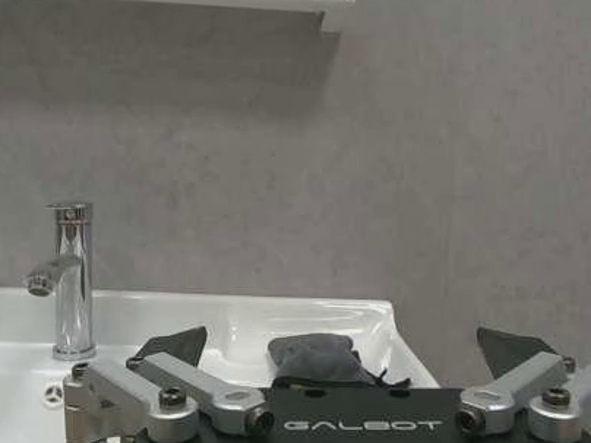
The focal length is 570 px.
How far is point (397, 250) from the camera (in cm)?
77.5
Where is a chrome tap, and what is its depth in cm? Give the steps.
Location: (69, 297)
Edge pixels: (57, 204), (60, 359)
Size in the image = sqrt((60 - 57)**2 + (359 - 204)**2) = 155 px
Real size ~ 18.8 cm
Depth = focal length * real size / size in the image = 570 * 18.8 / 155 = 69.1 cm
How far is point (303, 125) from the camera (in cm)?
75.6
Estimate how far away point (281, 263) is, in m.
0.764
